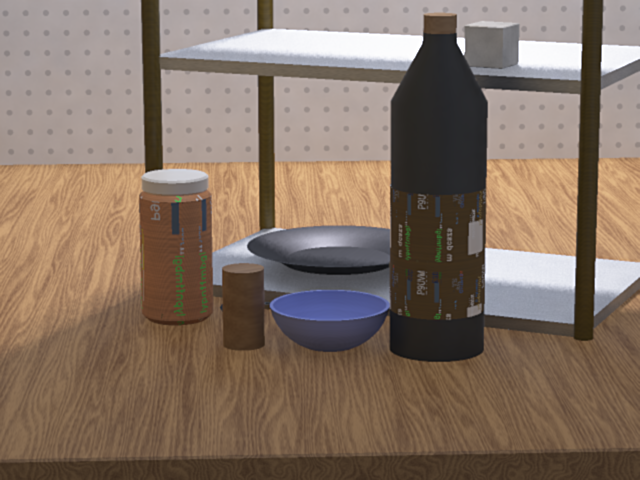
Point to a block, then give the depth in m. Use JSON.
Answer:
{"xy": [491, 44], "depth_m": 1.815}

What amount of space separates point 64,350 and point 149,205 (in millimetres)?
166

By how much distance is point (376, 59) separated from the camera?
74.32 inches

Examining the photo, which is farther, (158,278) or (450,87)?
(158,278)

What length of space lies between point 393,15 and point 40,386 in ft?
3.784

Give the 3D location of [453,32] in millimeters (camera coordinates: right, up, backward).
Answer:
(119, 185, -1680)

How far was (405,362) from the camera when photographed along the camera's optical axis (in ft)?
5.618

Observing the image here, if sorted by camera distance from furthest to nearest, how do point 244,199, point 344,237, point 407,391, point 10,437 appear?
point 244,199 > point 344,237 > point 407,391 > point 10,437

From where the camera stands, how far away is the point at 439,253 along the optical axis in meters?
1.690

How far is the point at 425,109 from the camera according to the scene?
1664mm

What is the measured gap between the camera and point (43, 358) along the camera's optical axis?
1.729m

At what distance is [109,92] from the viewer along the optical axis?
265.7 centimetres

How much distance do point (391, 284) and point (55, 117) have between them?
1051 millimetres

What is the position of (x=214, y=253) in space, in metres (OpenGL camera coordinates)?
(-0.116, -0.015, -2.079)

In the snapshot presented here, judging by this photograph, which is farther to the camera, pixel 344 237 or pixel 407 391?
pixel 344 237

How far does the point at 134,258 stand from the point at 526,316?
506mm

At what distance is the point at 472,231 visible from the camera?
1697 millimetres

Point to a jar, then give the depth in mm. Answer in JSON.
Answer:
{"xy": [176, 246], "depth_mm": 1814}

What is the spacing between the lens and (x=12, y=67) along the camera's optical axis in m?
2.643
